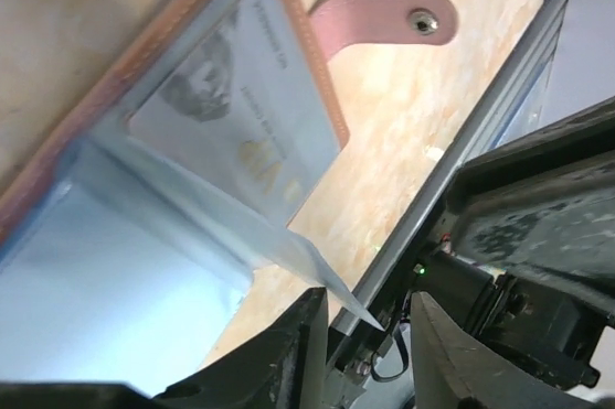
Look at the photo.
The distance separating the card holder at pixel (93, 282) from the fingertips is 7.6 cm.
